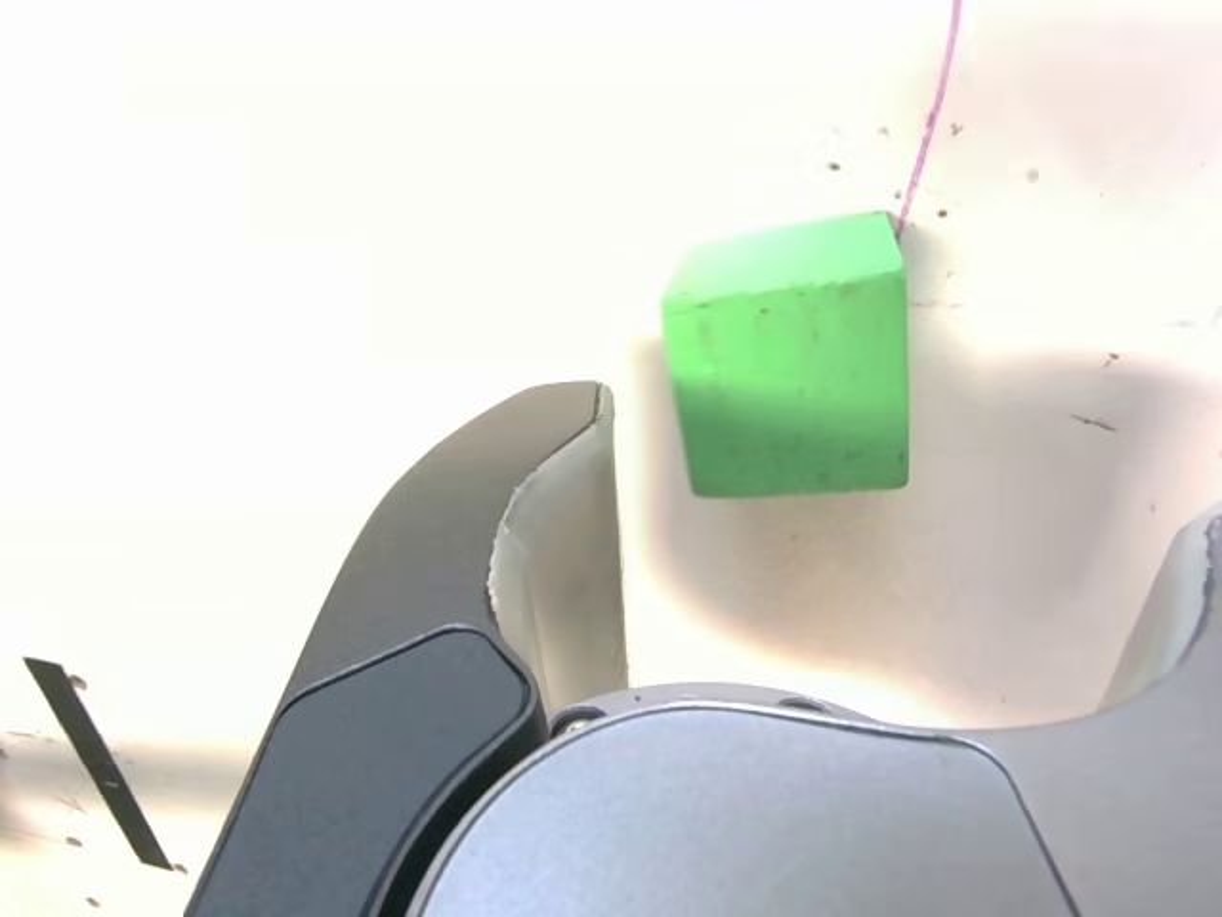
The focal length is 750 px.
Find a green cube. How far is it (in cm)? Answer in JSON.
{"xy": [783, 319], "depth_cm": 12.4}
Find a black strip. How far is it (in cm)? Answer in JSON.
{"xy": [69, 711], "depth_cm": 32.2}
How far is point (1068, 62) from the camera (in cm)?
12.9
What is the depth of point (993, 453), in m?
0.17
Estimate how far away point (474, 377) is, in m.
0.19
